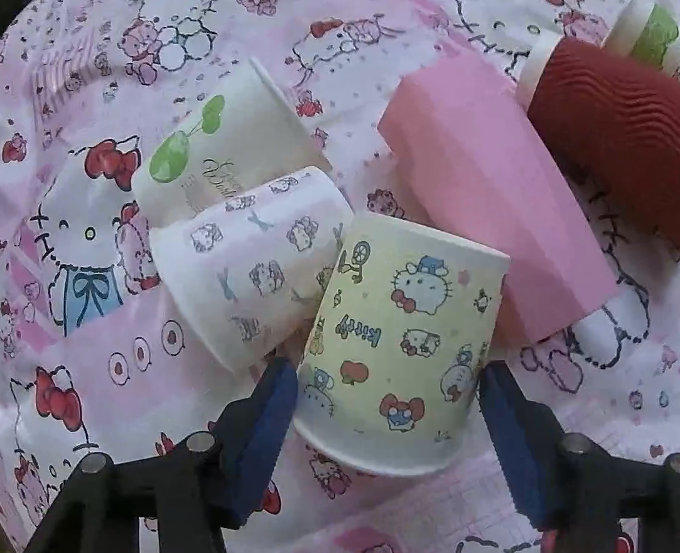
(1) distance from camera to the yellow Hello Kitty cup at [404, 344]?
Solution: 3.8in
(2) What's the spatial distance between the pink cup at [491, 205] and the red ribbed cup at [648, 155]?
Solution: 3.3in
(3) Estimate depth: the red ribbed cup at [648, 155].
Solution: 4.8in
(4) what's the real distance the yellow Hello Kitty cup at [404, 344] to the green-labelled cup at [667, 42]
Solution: 8.3in
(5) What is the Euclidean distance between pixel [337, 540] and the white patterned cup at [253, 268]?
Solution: 5.0in
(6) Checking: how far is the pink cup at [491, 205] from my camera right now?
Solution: 5.1in
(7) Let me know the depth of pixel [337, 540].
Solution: 5.8in
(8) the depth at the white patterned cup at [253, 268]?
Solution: 5.0in
